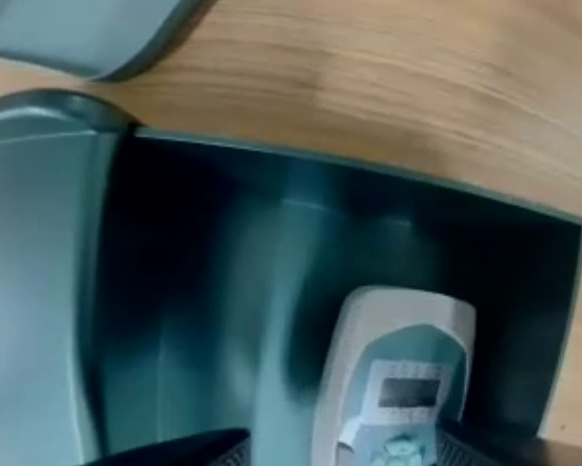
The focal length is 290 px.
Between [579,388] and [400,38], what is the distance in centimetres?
22.4

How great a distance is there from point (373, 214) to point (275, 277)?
52 mm

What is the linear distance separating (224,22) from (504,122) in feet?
0.54

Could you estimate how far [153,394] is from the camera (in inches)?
5.00

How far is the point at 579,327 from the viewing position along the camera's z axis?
0.359ft

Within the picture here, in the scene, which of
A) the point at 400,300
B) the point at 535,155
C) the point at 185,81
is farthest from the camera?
the point at 185,81

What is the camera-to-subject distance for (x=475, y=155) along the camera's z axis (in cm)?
13.1

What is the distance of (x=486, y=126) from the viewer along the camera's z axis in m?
0.13

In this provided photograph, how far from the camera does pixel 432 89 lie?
0.14m

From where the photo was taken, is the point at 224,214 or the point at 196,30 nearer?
the point at 224,214

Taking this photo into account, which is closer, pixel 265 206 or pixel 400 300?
pixel 400 300

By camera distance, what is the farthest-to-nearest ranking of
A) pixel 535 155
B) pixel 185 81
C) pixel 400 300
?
pixel 185 81 > pixel 535 155 > pixel 400 300

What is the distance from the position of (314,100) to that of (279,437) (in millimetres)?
168

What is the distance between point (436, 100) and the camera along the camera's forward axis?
13.7cm

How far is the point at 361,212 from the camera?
12.7 centimetres

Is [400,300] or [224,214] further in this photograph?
[224,214]

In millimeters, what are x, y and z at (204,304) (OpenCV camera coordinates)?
(-41, 32, 136)

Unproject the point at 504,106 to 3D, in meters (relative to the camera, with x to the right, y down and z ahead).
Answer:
(0.111, -0.074, 0.132)

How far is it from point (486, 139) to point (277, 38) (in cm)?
12.4

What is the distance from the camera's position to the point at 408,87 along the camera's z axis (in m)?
0.14

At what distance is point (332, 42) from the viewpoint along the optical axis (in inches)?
5.87

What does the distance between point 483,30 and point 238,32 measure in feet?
0.46

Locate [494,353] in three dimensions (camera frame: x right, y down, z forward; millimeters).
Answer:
(82, 48, 96)
